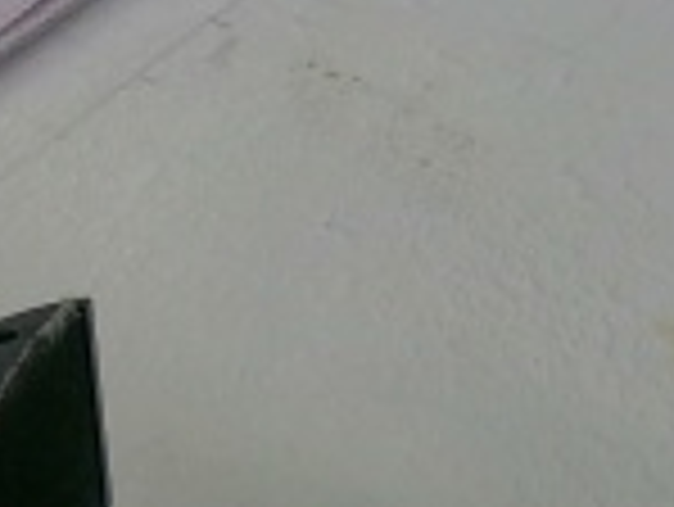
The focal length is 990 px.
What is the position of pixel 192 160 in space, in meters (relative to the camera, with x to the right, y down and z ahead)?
(-0.029, -0.018, 0.200)

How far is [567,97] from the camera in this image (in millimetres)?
208

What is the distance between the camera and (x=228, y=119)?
0.681ft

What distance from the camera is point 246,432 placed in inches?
6.15

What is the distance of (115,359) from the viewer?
16.7cm

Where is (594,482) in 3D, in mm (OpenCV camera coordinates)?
(39, 35, 148)

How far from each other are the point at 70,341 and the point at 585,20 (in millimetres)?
166

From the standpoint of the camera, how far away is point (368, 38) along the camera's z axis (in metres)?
0.22

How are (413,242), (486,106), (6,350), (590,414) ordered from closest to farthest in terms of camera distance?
(6,350) < (590,414) < (413,242) < (486,106)

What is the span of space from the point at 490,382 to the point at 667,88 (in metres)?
0.09

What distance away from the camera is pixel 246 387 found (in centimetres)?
16.2

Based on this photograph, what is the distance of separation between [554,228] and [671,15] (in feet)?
0.24

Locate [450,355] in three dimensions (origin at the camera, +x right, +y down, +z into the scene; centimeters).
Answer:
(1.9, 1.7, 16.5)

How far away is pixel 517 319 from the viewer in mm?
170

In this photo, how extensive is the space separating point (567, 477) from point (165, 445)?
0.207 feet

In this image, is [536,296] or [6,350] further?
[536,296]

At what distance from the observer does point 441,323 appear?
0.17 m

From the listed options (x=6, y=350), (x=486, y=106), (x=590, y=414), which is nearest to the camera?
(x=6, y=350)

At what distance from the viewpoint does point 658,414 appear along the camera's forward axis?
0.511 feet

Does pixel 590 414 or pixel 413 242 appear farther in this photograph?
pixel 413 242

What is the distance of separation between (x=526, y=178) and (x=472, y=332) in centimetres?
3.9
